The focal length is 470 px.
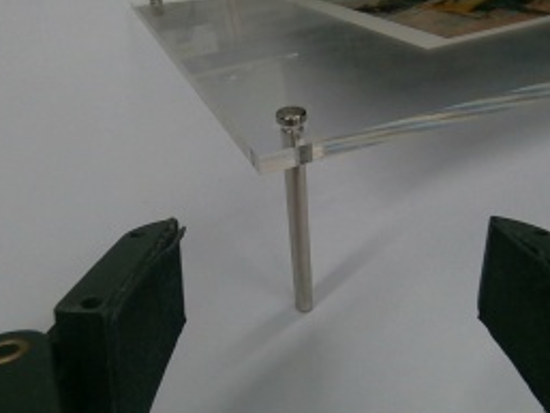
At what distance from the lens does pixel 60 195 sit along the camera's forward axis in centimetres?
19.4

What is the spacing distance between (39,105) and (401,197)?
0.18 meters

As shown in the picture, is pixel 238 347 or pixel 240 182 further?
pixel 240 182

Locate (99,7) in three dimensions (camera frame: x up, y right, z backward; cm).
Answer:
(13.0, -11.5, -31.0)

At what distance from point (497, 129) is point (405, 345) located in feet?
0.42

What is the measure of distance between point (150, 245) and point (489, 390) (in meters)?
0.11

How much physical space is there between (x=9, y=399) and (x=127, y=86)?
0.706 ft

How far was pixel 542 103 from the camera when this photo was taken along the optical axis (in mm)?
235

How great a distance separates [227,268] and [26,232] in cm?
8.1

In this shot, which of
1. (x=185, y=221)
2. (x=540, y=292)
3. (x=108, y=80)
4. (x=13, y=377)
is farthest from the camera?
(x=108, y=80)

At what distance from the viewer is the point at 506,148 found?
8.35 inches

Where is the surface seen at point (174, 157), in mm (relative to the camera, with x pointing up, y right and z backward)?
(22, -45, -210)

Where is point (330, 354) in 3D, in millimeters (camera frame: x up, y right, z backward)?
(-47, 18, -146)

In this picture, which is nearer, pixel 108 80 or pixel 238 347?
pixel 238 347

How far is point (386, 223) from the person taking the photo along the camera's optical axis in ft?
0.60

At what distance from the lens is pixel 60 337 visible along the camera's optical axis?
68 millimetres

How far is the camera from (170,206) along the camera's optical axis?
0.623 feet

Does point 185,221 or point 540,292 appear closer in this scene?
point 540,292

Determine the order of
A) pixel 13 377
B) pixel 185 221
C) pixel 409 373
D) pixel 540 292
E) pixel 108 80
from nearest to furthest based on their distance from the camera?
1. pixel 13 377
2. pixel 540 292
3. pixel 409 373
4. pixel 185 221
5. pixel 108 80

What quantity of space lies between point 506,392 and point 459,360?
0.62 inches

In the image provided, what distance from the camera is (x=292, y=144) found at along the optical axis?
121 mm

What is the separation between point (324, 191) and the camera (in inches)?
7.67

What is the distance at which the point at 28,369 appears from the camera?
0.06 m
